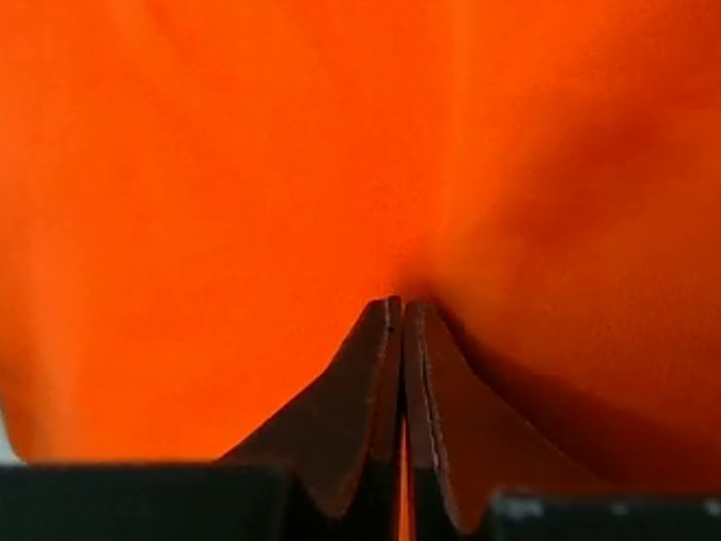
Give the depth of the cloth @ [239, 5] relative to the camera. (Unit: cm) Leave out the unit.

16.4

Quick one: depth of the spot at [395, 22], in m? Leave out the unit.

0.140

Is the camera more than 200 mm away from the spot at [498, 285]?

no

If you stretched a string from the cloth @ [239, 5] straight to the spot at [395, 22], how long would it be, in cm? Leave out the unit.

3.9

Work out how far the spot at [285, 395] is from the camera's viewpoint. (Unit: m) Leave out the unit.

0.187

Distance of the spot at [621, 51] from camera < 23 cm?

yes

